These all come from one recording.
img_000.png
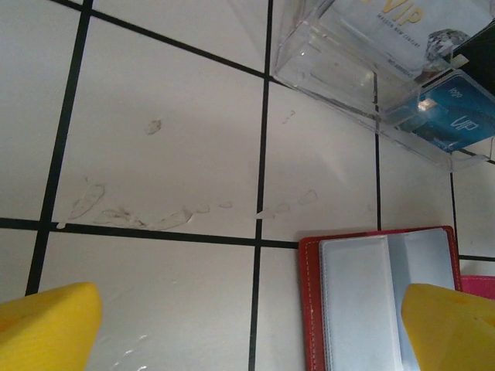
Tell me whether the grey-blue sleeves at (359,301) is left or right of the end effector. Right.
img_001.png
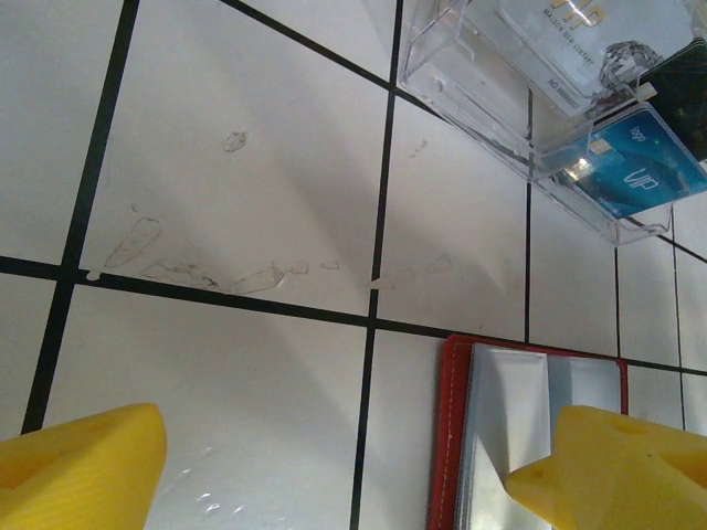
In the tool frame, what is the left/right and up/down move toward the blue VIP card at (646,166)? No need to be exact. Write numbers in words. Sixteen centimetres right, two centimetres up.
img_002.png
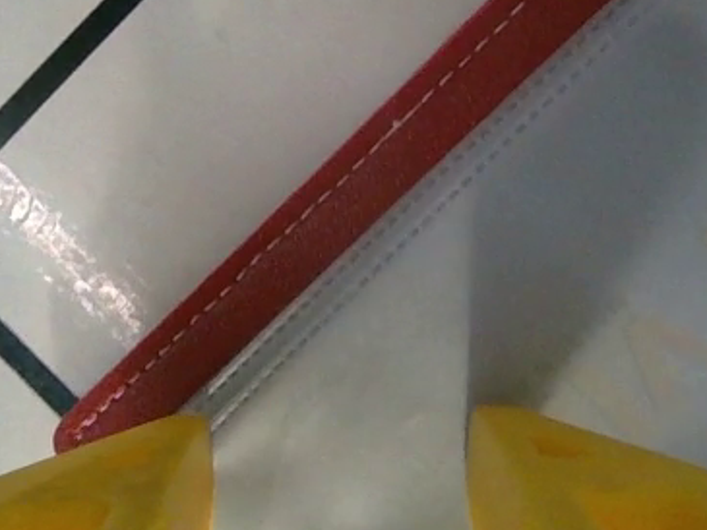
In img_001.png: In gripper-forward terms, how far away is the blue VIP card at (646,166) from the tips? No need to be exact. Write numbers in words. Seventeen centimetres.
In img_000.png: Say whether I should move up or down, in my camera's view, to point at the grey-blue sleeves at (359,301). Down.
